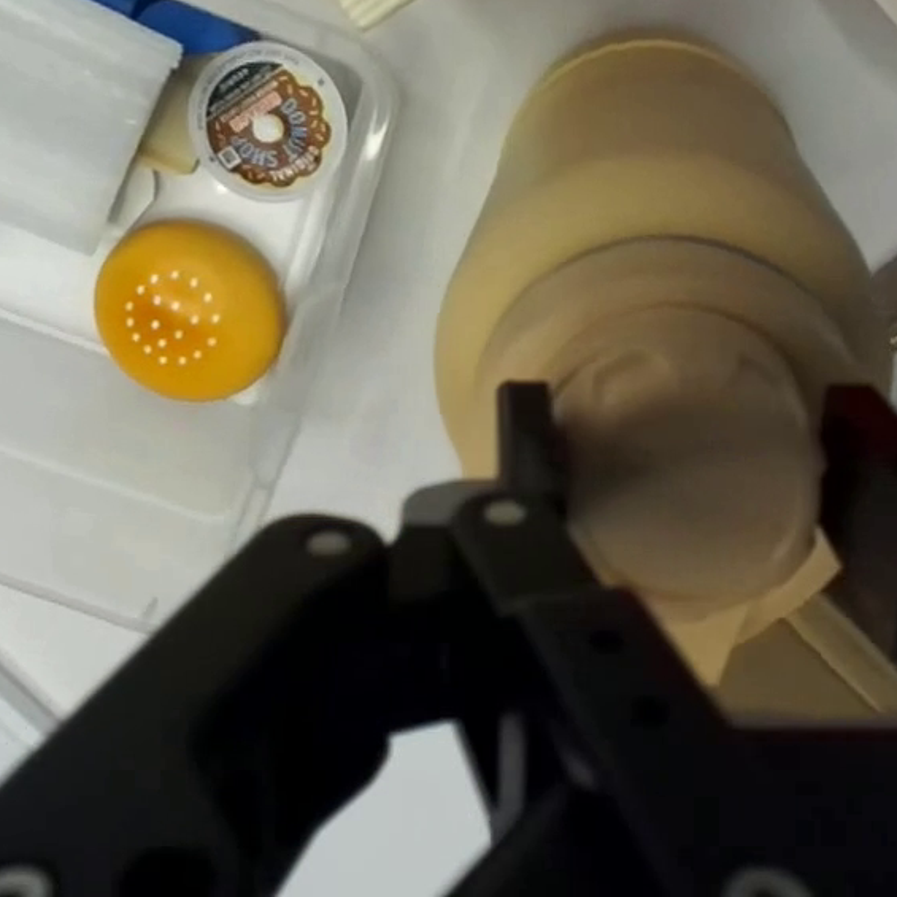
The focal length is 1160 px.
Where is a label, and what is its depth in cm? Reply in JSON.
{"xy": [264, 100], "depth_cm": 37.1}
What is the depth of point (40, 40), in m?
0.314
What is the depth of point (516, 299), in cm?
20.3
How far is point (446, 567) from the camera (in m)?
0.123
